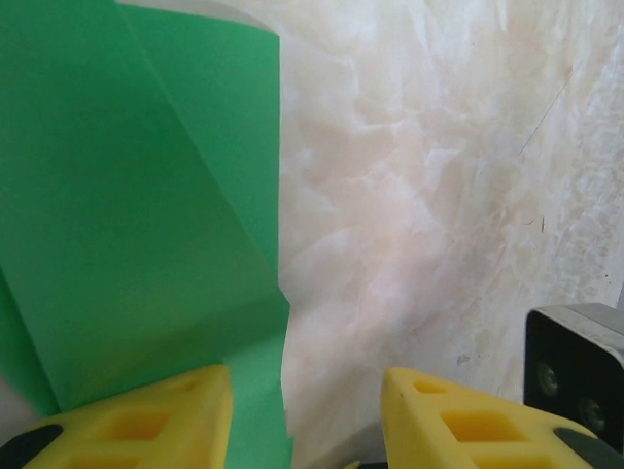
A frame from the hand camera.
Input: how far away is point (409,405) from the camera in this shot
Output: It's about 7.2 centimeters away.
Input: how far away is point (580,156) from the camera in this shot
Output: It's about 25.4 centimeters away.
Input: how far away is point (165,301) from the camera in this shot
Output: It's about 7.5 centimeters away.
